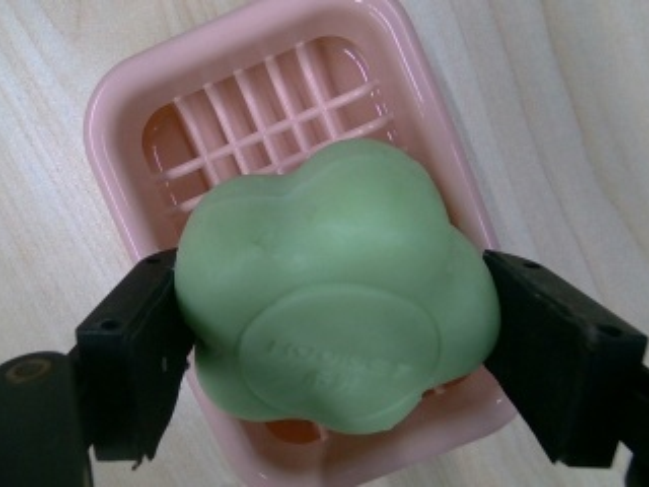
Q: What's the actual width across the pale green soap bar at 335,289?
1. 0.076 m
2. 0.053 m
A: 2
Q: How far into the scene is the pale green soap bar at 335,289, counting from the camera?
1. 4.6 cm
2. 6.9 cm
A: 2
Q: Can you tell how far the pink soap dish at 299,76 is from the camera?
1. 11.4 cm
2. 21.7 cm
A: 1
